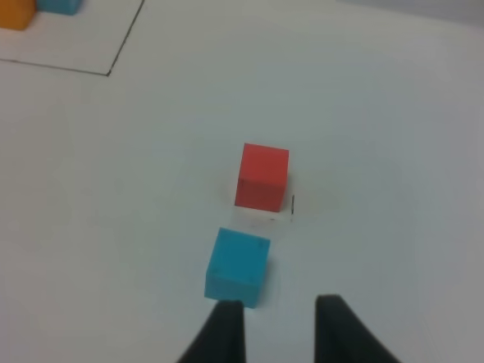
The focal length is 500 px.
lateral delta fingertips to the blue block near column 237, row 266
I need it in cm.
1.1 cm to the left
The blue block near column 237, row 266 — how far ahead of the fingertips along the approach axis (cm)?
21.2 cm
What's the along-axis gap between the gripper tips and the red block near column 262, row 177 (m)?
0.281 m
